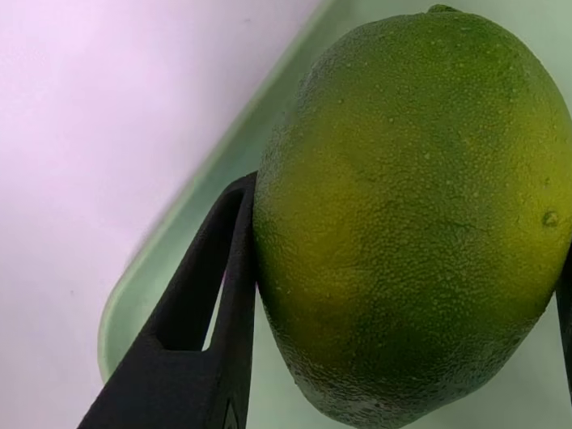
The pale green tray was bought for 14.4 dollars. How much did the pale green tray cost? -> The pale green tray cost 14.4 dollars.
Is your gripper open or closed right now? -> Open, around the fruit.
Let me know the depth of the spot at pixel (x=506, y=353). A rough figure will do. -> 95 mm
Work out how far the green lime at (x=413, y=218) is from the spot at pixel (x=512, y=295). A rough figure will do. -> 22 mm
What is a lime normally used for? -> A lime is normally used to add sour juice and flavour to food and drinks.
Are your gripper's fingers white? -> No, they're black.
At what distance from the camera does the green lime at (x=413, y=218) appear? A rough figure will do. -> 83 mm
